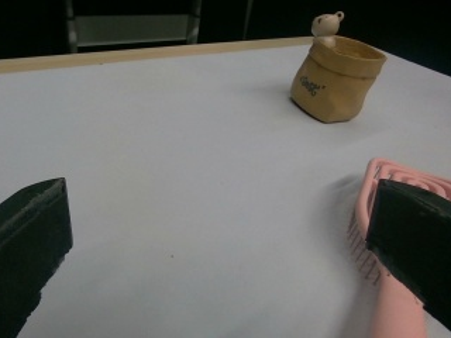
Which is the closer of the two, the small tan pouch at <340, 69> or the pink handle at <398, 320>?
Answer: pink handle
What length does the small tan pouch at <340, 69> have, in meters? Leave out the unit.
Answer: 0.106
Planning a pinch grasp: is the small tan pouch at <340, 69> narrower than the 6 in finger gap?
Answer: yes
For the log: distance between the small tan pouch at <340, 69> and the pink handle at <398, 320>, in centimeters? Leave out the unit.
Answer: 25.1
